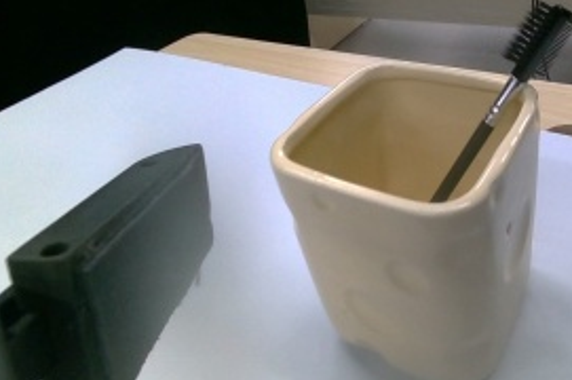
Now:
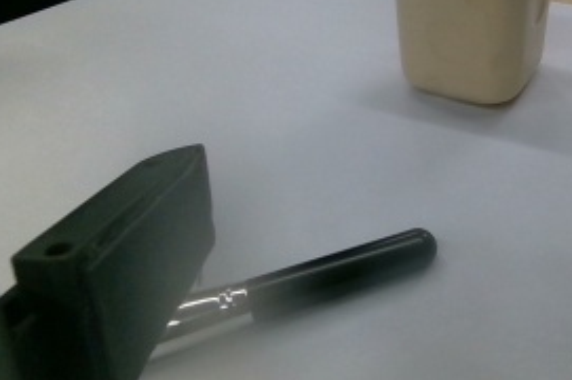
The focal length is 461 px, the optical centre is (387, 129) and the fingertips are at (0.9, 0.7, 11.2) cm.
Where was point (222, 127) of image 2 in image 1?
out of view
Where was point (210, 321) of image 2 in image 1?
out of view
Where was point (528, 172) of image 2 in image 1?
out of view
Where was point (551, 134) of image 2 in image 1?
out of view
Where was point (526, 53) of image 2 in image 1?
[500, 317]
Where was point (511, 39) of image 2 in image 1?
[473, 325]
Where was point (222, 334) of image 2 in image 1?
out of view
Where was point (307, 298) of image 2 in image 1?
out of view
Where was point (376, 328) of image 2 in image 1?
out of view
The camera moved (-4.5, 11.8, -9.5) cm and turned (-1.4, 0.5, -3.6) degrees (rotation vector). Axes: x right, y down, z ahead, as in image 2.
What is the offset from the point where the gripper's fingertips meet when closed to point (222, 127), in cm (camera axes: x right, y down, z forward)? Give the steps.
In image 1: out of view, so can't triangulate
Depth by eye ≈ 29.9 cm
Right of the camera = (x - centre x) × depth / focal length = (222 - 387) × 29.9 / 461 = -10.7 cm
Down from the camera = (y - centre y) × depth / focal length = (127 - 129) × 29.9 / 461 = -0.1 cm
Offset = (right, down, depth) - fingertips = (-10.7, -0.1, 29.9) - (0.9, 0.7, 11.2) = (-11.6, -0.8, 18.7) cm
Between the fingers? no
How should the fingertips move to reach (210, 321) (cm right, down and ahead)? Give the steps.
In image 1: out of view, so can't triangulate
Depth by eye ≈ 17.2 cm
Right of the camera = (x - centre x) × depth / focal length = (210 - 387) × 17.2 / 461 = -6.6 cm
Down from the camera = (y - centre y) × depth / focal length = (321 - 129) × 17.2 / 461 = 7.2 cm
Offset = (right, down, depth) - fingertips = (-6.6, 7.2, 17.2) - (0.9, 0.7, 11.2) = (-7.5, 6.5, 6.0) cm
Between the fingers? no
